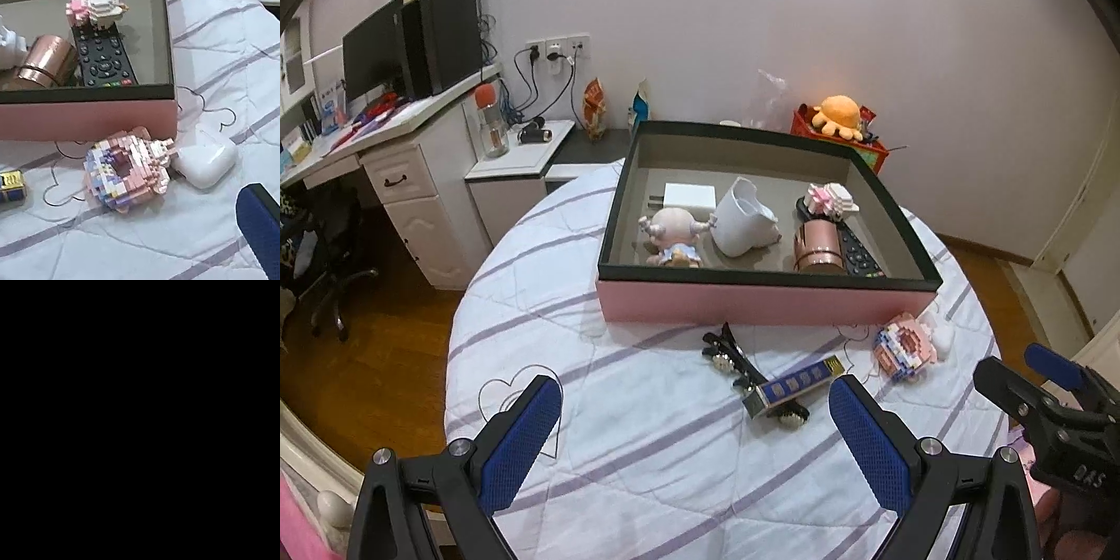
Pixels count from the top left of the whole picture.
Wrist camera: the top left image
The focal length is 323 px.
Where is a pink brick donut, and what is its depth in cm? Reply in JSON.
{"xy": [125, 174], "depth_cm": 20.6}
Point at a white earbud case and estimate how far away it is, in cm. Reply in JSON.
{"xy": [205, 158], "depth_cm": 20.6}
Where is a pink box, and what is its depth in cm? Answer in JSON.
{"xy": [28, 122], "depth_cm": 24.0}
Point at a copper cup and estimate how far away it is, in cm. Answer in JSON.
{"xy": [46, 64], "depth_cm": 25.1}
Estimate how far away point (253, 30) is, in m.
0.304
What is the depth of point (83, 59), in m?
0.287
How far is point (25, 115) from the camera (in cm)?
23.5
